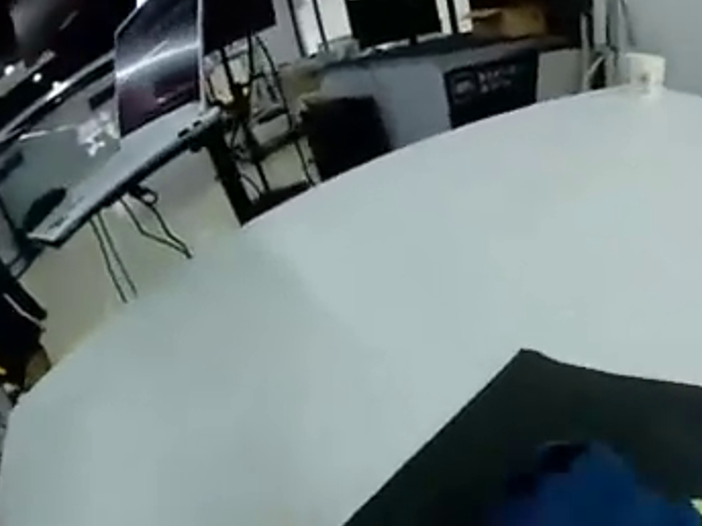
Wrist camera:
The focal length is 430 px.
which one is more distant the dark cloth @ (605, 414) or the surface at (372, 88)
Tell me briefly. The surface at (372, 88) lies farther out.
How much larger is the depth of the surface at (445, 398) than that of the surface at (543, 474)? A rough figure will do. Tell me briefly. Approximately 2 inches.
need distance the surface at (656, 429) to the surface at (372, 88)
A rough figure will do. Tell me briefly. I'd say 97 inches.
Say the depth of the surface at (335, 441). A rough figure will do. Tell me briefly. Roughly 8 inches.
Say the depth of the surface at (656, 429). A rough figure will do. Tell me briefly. Close to 6 inches.
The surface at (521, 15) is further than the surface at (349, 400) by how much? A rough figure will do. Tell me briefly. Roughly 65 inches farther from the camera.
